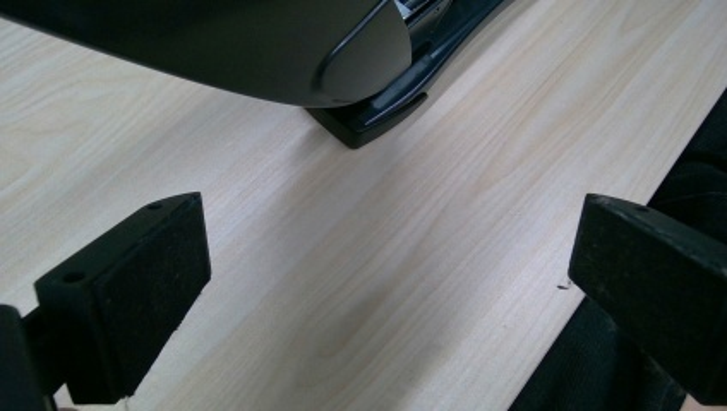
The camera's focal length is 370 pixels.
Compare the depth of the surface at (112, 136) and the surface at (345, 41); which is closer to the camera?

The surface at (345, 41)

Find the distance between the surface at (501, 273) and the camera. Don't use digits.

One hundred seventy-two millimetres

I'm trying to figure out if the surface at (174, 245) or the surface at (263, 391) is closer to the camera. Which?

The surface at (174, 245)

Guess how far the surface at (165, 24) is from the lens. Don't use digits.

Sixty-eight millimetres

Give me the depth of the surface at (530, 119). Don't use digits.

Two hundred millimetres

